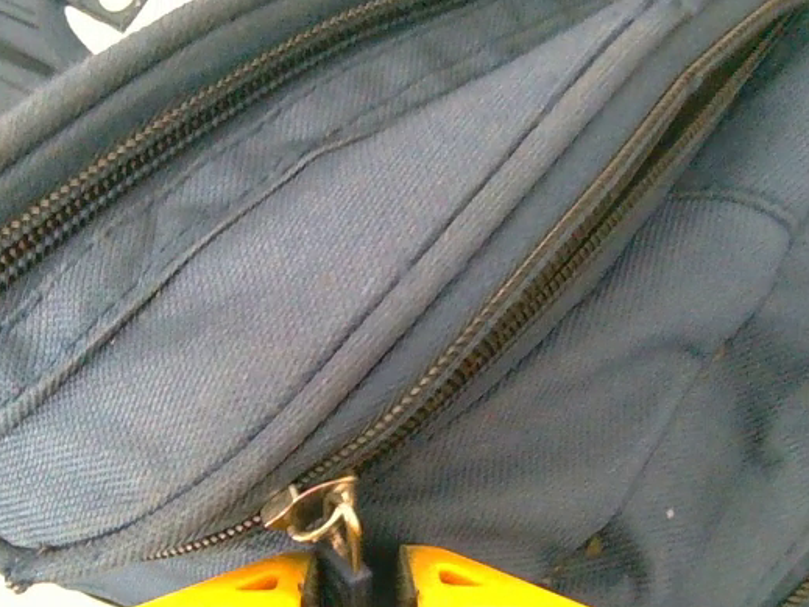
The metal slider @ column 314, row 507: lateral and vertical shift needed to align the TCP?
Left: 0.007m / up: 0.012m
